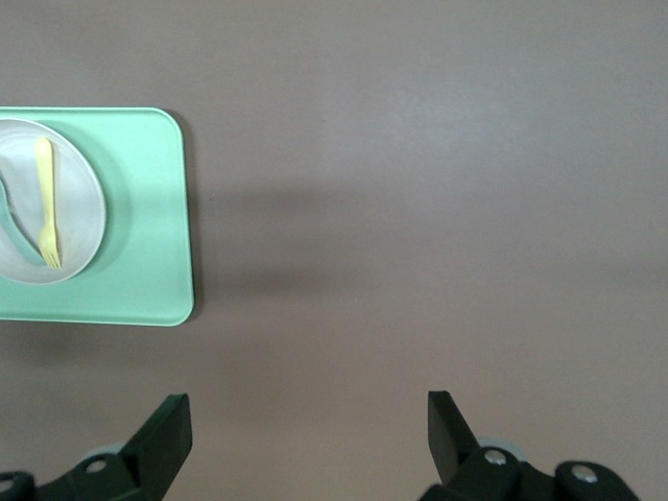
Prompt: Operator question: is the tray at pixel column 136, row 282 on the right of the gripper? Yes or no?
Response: No

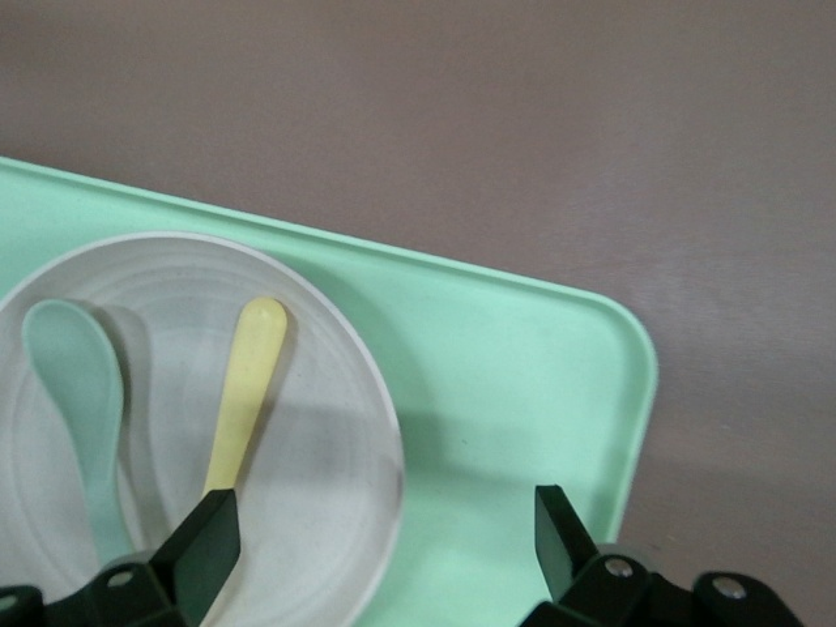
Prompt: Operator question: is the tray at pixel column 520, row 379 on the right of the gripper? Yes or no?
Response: Yes

